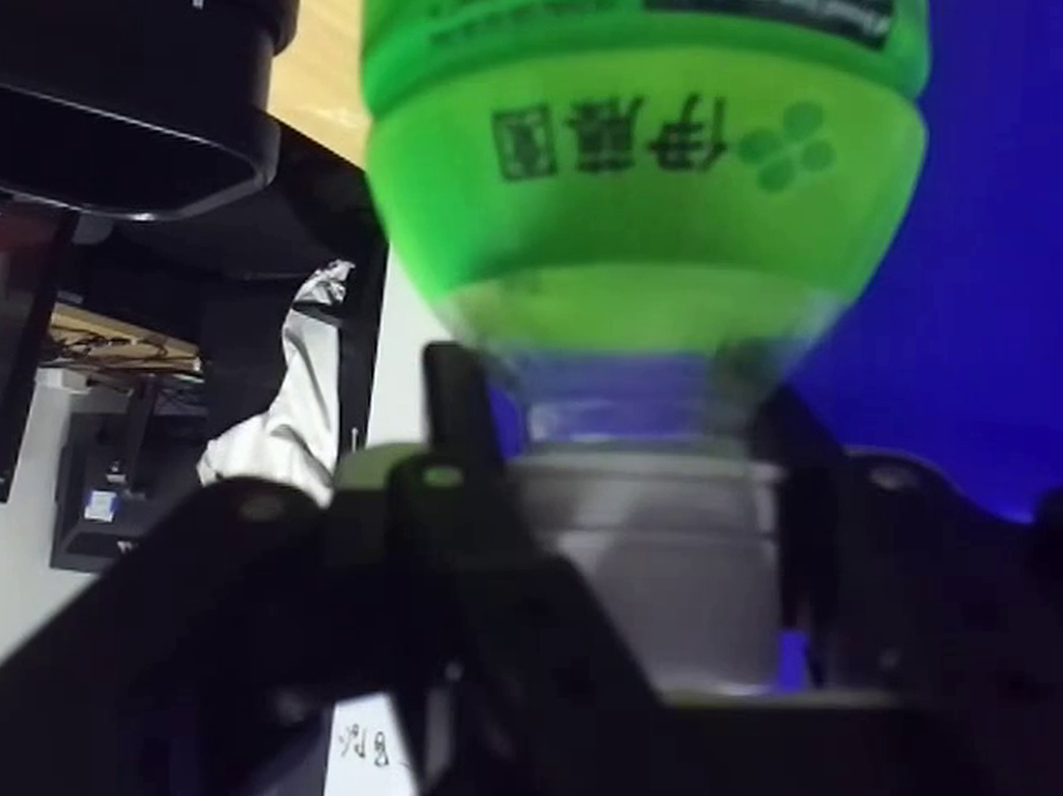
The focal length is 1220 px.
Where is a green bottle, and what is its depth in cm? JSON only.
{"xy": [645, 47], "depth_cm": 13.4}
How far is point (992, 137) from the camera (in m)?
0.192
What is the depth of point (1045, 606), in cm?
9.9
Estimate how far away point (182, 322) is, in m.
2.696
